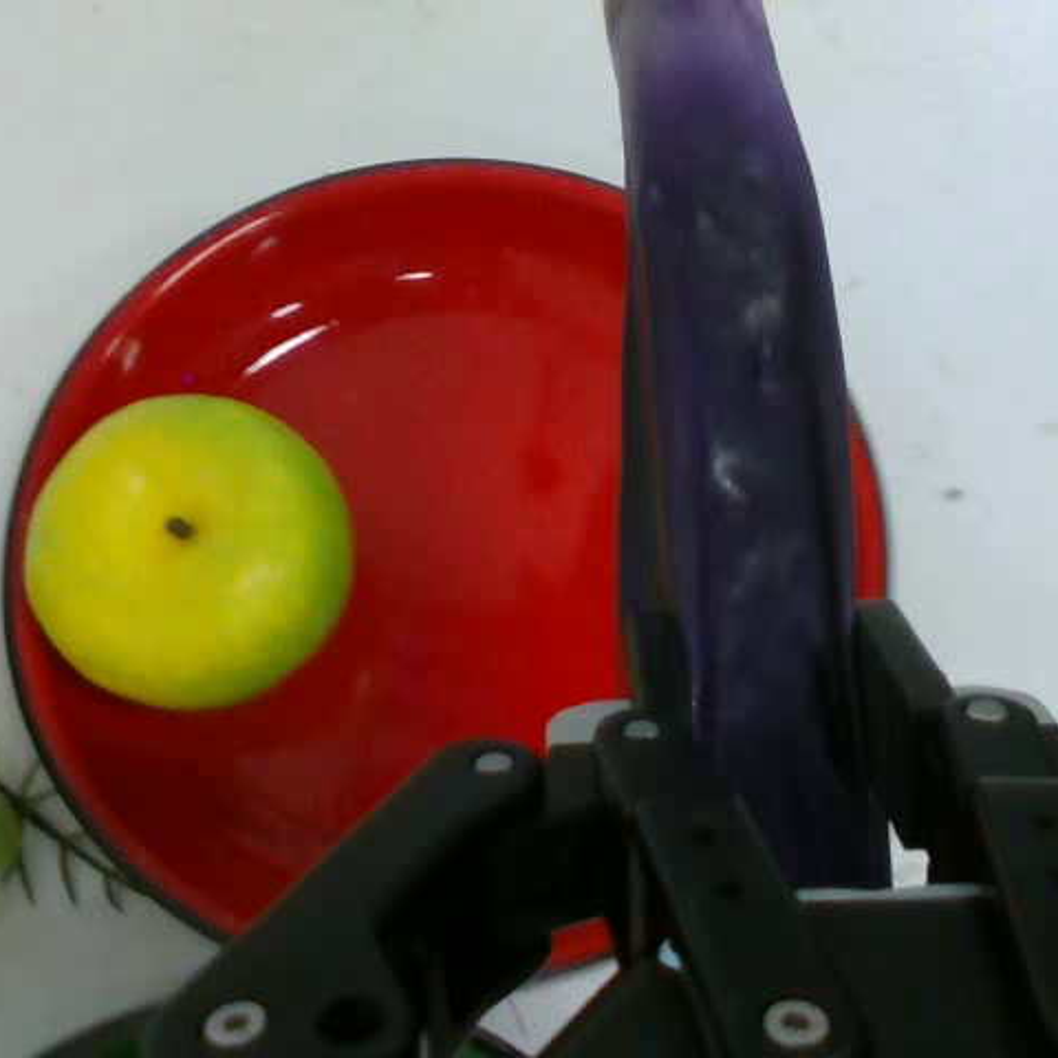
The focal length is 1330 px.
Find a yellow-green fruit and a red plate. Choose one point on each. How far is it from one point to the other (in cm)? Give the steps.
Yellow-green fruit: at (188, 552), depth ≈ 32.7 cm
Red plate: at (441, 307), depth ≈ 41.8 cm
Difference in the image plane ≈ 9.3 cm
Depth difference = 41.8 - 32.7 = 9.1 cm
Straight-line distance = √(difference in the image plane² + depth difference²) = √(9.3² + 9.1²) = 13.0 cm
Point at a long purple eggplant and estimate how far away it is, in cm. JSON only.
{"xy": [737, 419], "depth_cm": 19.1}
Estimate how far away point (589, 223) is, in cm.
40.4
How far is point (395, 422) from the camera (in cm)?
40.8
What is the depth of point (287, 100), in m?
0.449
